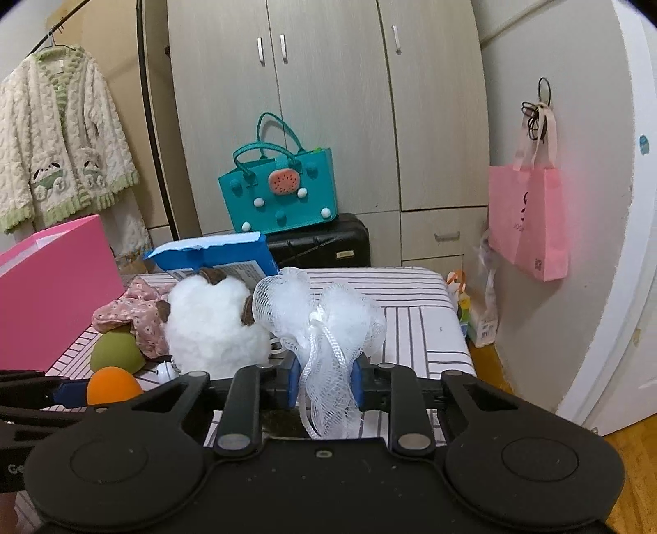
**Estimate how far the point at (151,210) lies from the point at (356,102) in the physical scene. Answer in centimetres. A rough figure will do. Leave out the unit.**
90

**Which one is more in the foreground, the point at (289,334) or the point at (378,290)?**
point at (289,334)

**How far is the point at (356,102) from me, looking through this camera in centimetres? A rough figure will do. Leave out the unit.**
84

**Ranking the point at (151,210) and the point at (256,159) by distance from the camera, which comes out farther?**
point at (151,210)

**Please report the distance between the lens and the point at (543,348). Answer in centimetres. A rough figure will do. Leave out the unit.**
69

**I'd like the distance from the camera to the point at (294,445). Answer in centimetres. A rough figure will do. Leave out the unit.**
6

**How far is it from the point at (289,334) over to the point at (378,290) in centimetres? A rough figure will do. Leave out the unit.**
17

